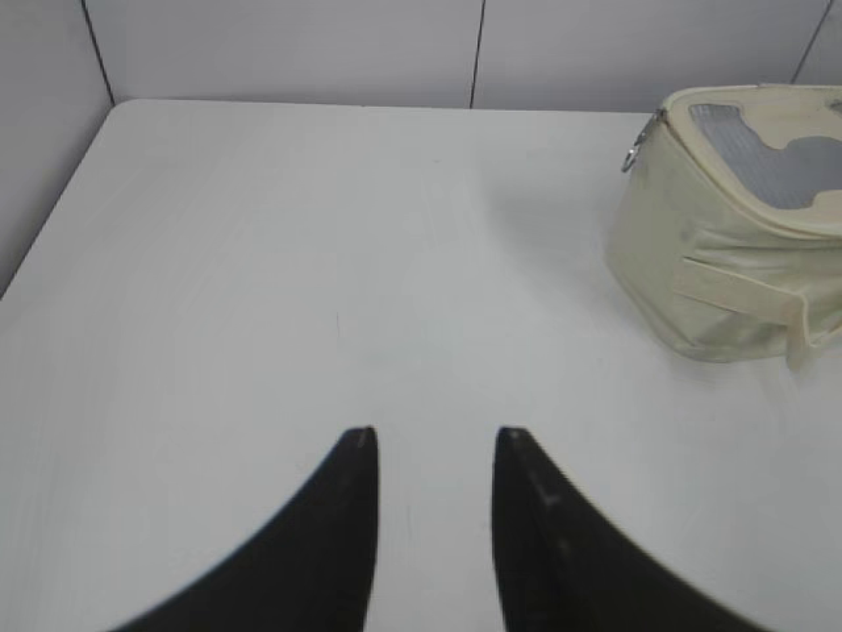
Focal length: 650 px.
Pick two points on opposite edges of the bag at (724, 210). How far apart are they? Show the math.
Actual span ≈ 19.9 cm
Edge pixels: (724, 88), (724, 361)
Span in the image = 361 − 88 = 273 px
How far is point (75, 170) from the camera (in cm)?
60.0
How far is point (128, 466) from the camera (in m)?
0.384
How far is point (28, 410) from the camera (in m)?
0.410
